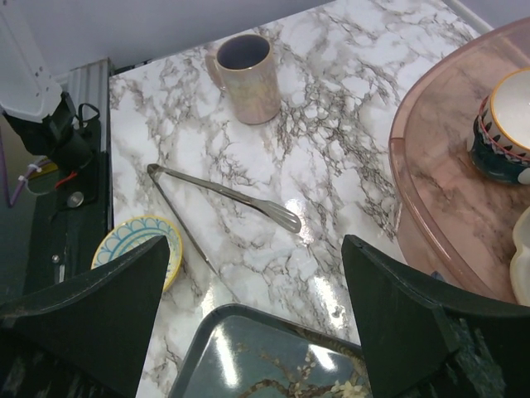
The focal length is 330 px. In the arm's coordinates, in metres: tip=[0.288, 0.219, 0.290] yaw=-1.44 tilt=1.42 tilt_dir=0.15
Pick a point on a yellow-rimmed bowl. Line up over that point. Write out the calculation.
Yellow-rimmed bowl: at (137, 230)
Going straight down, the gripper lands at: (294, 338)
Error right in the image ≈ -0.207 m
Error up in the image ≈ 0.139 m
Image right, in the arm's axes = (cos(yaw), sin(yaw)) = (cos(-1.44), sin(-1.44)) = (0.130, -0.991)
Image up, in the arm's axes = (-sin(yaw), cos(yaw)) = (0.991, 0.130)
Move = error right × image right + error up × image up = -0.207 × (0.130, -0.991) + 0.139 × (0.991, 0.130) = (0.111, 0.223) m
New position = tip + move = (0.288, 0.219) + (0.111, 0.223) = (0.399, 0.442) m
Length of the move = √(0.111² + 0.223²) = 0.249 m
Already lined up (within 0.02 m)? 0.249 ≥ 0.02, so no
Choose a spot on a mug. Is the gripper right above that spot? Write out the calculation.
Mug: at (260, 99)
Going straight down, the gripper lands at: (294, 338)
Error right in the image ≈ -0.032 m
Error up in the image ≈ 0.345 m
Image right, in the arm's axes = (cos(yaw), sin(yaw)) = (cos(-1.44), sin(-1.44)) = (0.130, -0.991)
Image up, in the arm's axes = (-sin(yaw), cos(yaw)) = (0.991, 0.130)
Move = error right × image right + error up × image up = -0.032 × (0.130, -0.991) + 0.345 × (0.991, 0.130) = (0.338, 0.077) m
New position = tip + move = (0.288, 0.219) + (0.338, 0.077) = (0.626, 0.296) m
Length of the move = √(0.338² + 0.077²) = 0.347 m
Lined up (within 0.02 m)? 0.347 ≥ 0.02, so no
